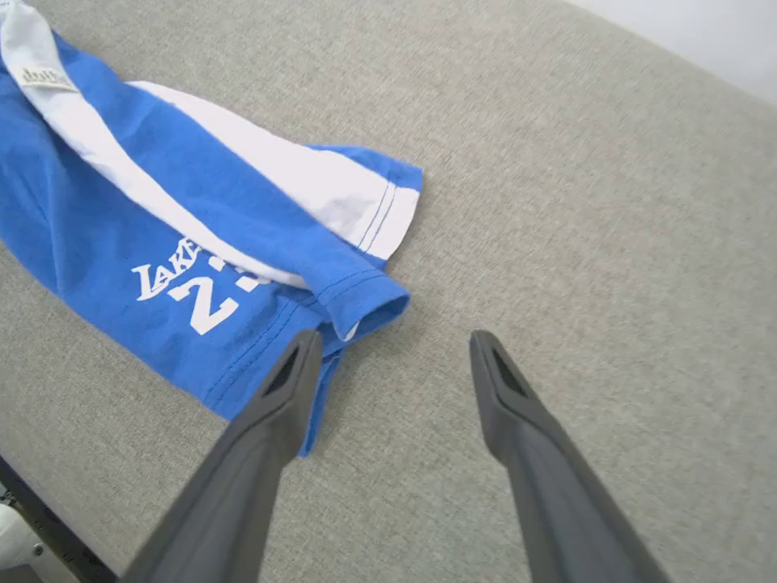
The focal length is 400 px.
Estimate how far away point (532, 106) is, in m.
0.26
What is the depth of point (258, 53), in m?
0.27
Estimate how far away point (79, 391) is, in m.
0.21
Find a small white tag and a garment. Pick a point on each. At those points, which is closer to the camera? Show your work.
Small white tag: at (47, 78), depth ≈ 21.2 cm
Garment: at (209, 233), depth ≈ 18.9 cm
Depths: 18.9 < 21.2
Closer: garment
